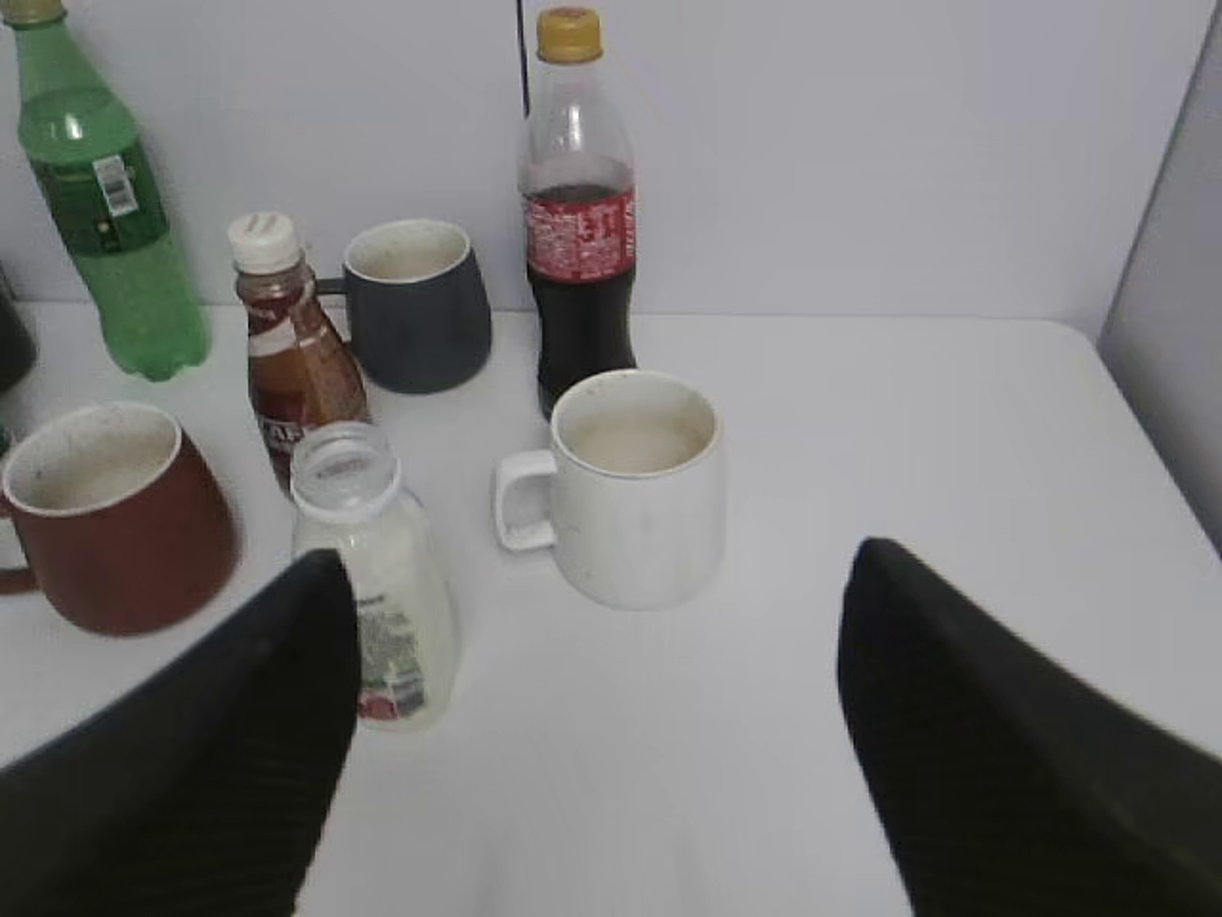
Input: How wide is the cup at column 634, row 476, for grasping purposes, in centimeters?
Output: 10.7 centimeters.
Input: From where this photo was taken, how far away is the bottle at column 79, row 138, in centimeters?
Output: 52.0 centimeters.
